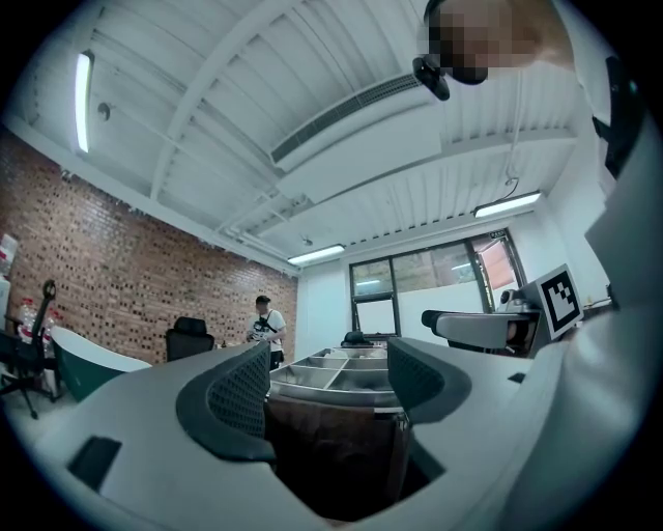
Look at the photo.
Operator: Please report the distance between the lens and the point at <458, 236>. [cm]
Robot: In this image, the depth of the point at <458, 236> is roughly 258.3 cm.
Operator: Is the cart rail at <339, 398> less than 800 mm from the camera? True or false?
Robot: true
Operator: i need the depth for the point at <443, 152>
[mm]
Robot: In this image, the depth of the point at <443, 152> is roughly 1267 mm.
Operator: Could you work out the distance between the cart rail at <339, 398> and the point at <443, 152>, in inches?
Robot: The 3D distance between the cart rail at <339, 398> and the point at <443, 152> comes to 85.6 in.
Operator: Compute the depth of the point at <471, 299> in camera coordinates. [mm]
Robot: Looking through the camera, the point at <471, 299> is about 2317 mm away.
